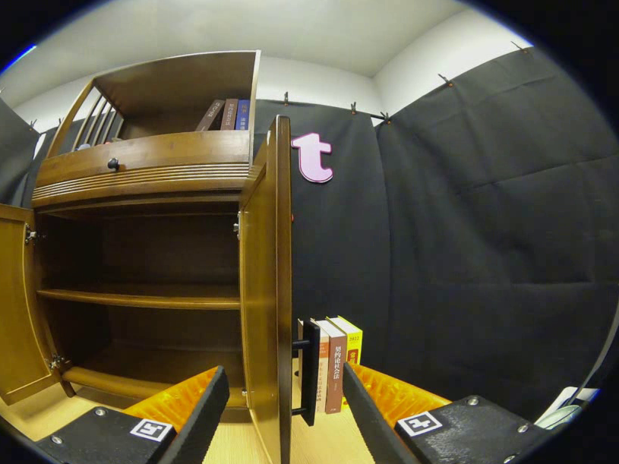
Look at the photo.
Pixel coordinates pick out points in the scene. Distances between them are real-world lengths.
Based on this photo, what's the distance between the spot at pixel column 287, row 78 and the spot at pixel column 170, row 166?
~177.2 centimetres
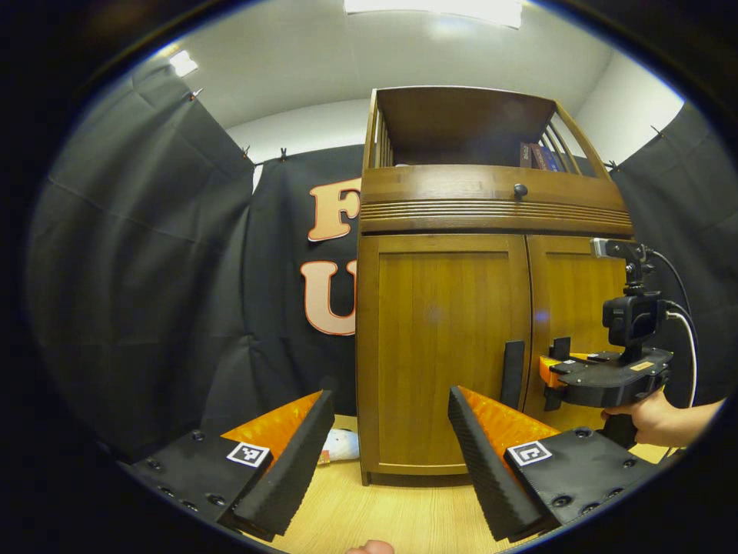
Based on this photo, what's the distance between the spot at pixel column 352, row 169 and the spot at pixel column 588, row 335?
~112.9 centimetres
